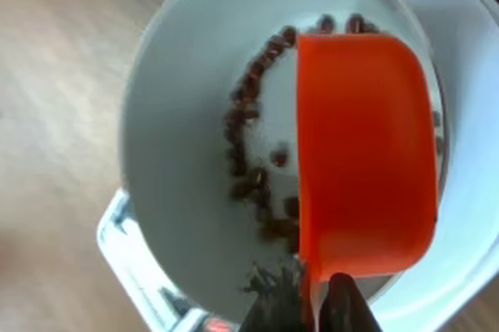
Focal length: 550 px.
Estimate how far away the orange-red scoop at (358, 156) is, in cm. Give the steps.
Actual size ~ 2.7 cm
Edges: (299, 158), (435, 154)
Size in pixels = sqrt((435 - 299)**2 + (158 - 154)**2) = 136 px
Distance = focal length * actual size / size in pixels = 550 * 2.7 / 136 = 10.9 cm
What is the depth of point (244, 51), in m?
0.224
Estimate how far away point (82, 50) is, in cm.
34.3
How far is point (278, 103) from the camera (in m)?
0.219
